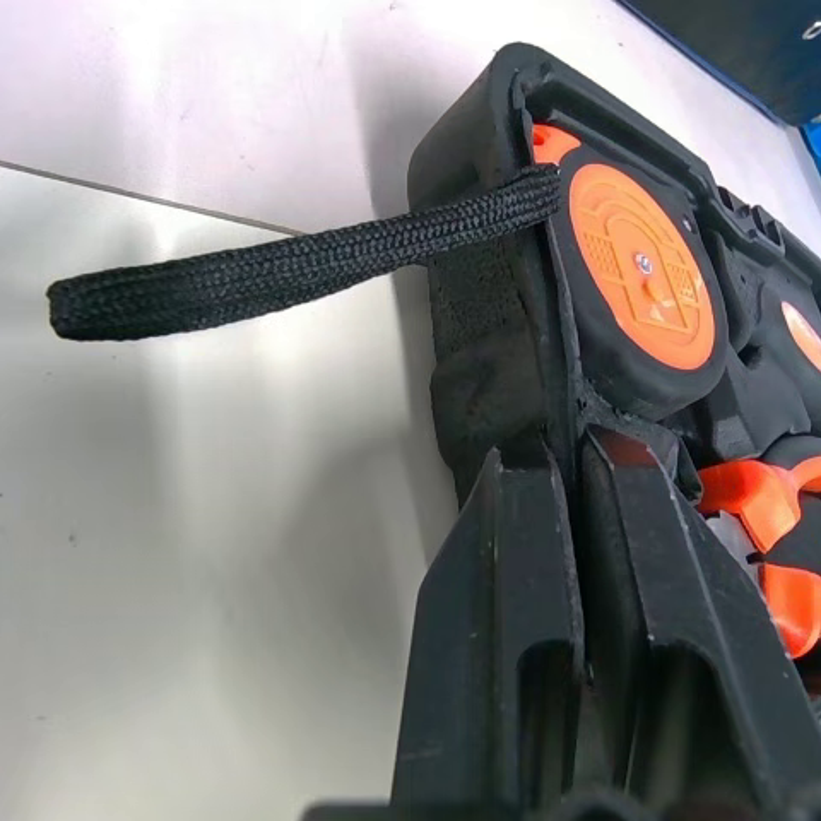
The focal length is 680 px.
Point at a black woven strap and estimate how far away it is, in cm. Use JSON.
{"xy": [269, 272], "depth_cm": 7.7}
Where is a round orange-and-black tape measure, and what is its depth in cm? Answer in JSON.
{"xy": [642, 272], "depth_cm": 13.0}
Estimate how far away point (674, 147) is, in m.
0.167
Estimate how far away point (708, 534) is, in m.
0.072
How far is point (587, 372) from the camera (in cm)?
11.3
